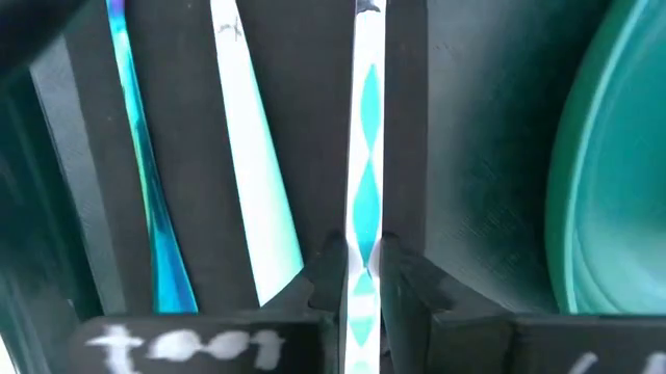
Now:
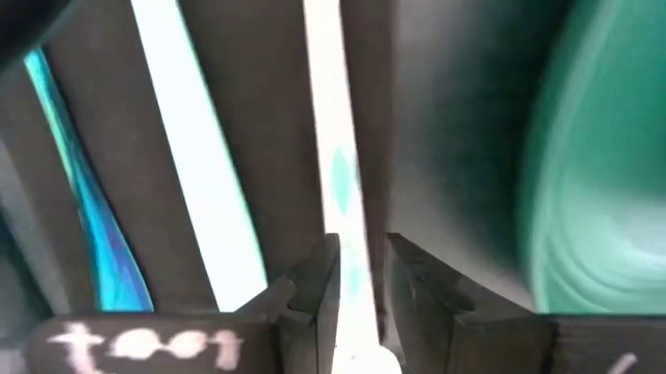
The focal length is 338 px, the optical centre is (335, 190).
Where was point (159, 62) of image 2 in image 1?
[233, 114]
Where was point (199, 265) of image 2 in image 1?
[249, 295]
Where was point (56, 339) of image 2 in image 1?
on the gripper
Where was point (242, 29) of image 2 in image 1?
[301, 88]
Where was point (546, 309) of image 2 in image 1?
hidden
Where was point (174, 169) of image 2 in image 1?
[236, 204]
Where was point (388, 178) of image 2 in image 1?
[422, 214]
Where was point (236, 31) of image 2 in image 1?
[296, 89]
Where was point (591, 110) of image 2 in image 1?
[604, 153]
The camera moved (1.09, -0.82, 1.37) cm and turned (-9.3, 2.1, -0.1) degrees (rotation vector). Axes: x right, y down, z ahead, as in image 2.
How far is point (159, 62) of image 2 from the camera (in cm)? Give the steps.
Match in image 1: (233, 114)
Lens distortion: small
Corrected for the turn = (233, 114) rotated by (9.3, -2.1, 0.1) degrees = (214, 52)
Shift in x = 214 − 159 = 55 px
Pixels from centre = 214 − 335 = -121 px
Depth = (focal length × move right − pixels from centre × move ahead) ÷ shift = (338 × 1.09 − (-121) × 1.37) ÷ 55 = (368.42 − (-165.77)) ÷ 55 = 534.19 ÷ 55 = 9.7 cm
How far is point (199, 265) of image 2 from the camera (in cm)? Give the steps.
Match in image 1: (249, 295)
Lens distortion: small
Corrected for the turn = (249, 295) rotated by (9.3, -2.1, 0.1) degrees = (239, 238)
Shift in x = 239 − 199 = 40 px
Pixels from centre = 239 − 335 = -96 px
Depth = (focal length × move right − pixels from centre × move ahead) ÷ shift = (338 × 1.09 − (-96) × 1.37) ÷ 40 = (368.42 − (-131.52)) ÷ 40 = 499.94 ÷ 40 = 12.5 cm
